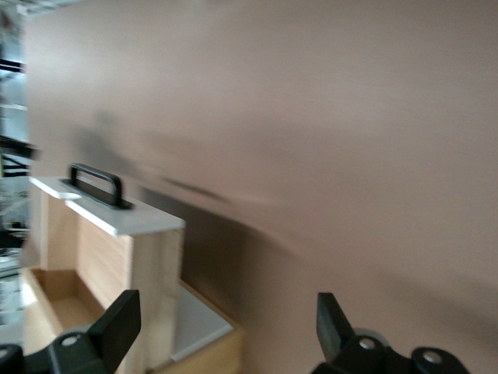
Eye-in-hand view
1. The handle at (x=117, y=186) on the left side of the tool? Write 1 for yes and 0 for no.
1
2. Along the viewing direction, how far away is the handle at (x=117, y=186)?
38.5 centimetres
